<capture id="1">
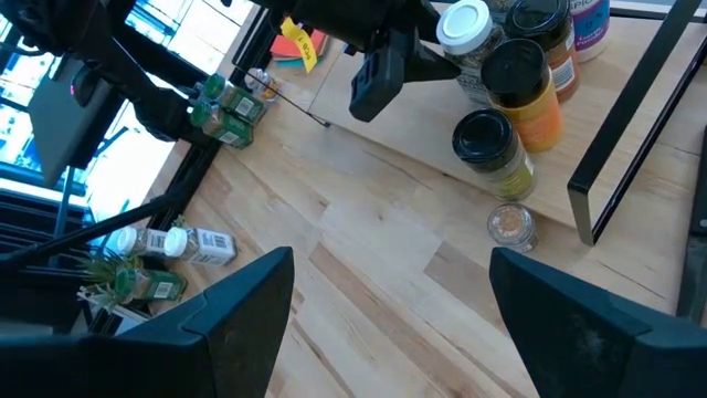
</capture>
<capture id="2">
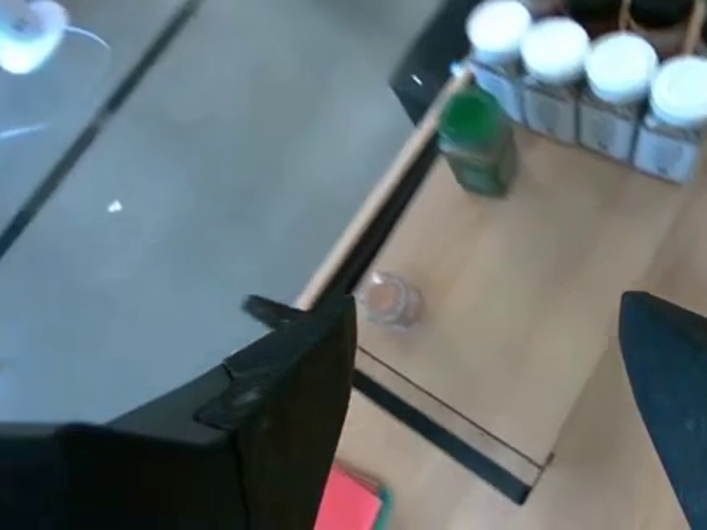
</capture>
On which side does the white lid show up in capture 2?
Right.
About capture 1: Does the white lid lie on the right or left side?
Left.
